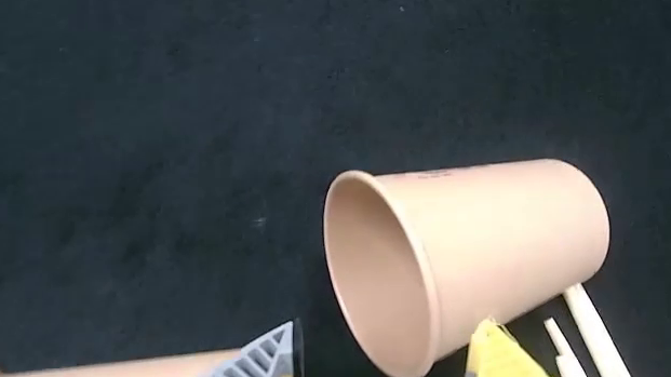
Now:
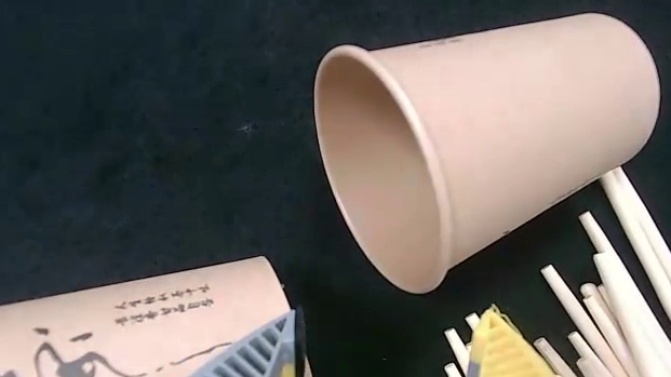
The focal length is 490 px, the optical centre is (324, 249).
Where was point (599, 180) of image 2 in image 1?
[562, 294]
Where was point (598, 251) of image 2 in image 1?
[559, 353]
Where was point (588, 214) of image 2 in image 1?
[552, 320]
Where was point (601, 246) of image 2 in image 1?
[562, 349]
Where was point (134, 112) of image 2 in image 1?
[162, 203]
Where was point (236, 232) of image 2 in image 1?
[242, 316]
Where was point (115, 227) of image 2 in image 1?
[133, 303]
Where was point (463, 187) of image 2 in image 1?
[452, 301]
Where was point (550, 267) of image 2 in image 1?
hidden
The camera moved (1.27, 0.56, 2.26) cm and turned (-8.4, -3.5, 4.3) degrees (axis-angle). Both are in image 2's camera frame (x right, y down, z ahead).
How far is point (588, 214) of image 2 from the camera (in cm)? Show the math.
In image 1: (552, 320)
Lens distortion: small
With the camera's turn undone = (552, 320) rotated by (8.4, 3.5, -4.3) degrees = (590, 230)
Parallax in y = 230 − 214 = 16 px
Pixels from centre = 230 − 249 = -19 px
Depth = (focal length × move down − pixels from centre × move ahead) / parallax = (490 × 0.56 − (-19) × 2.26) / 16 = (274.4 − (-42.94)) / 16 = 317.34 / 16 = 19.8 cm
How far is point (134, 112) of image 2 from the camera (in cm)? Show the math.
In image 1: (162, 203)
Lens distortion: small
With the camera's turn undone = (162, 203) rotated by (8.4, 3.5, -4.3) degrees = (186, 142)
Parallax in x = 186 − 134 = 52 px
Pixels from centre = 186 − 324 = -138 px
Depth = (focal length × move right − pixels from centre × move ahead) / parallax = (490 × 1.27 − (-138) × 2.26) / 52 = (622.3 − (-311.88)) / 52 = 934.18 / 52 = 18.0 cm
